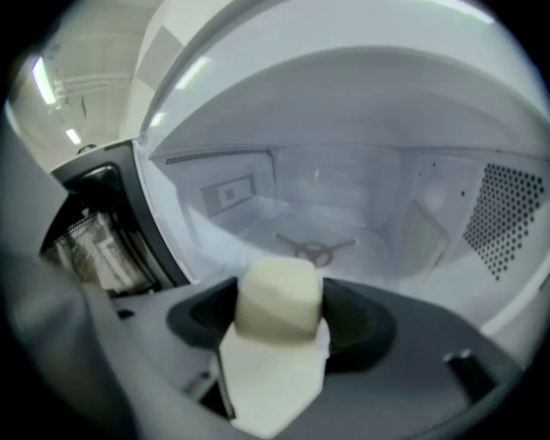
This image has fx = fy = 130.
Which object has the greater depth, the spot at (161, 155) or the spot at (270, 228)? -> The spot at (270, 228).
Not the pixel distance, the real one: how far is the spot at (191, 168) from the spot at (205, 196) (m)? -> 0.053m.
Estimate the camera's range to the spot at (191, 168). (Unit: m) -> 0.148m.
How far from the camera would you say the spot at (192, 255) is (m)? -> 0.164m.
